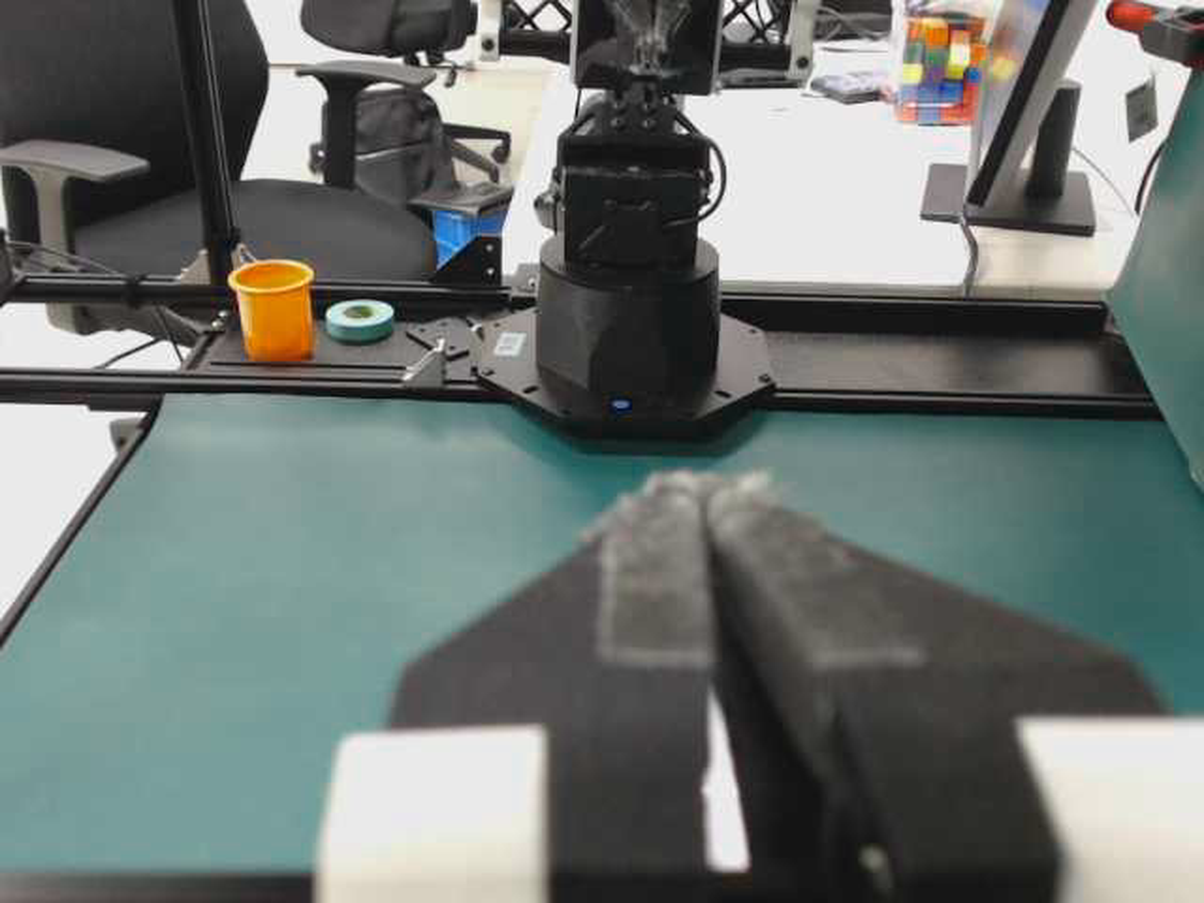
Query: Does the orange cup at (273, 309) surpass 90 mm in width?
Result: No.
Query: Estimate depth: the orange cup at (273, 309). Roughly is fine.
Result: 31 in.
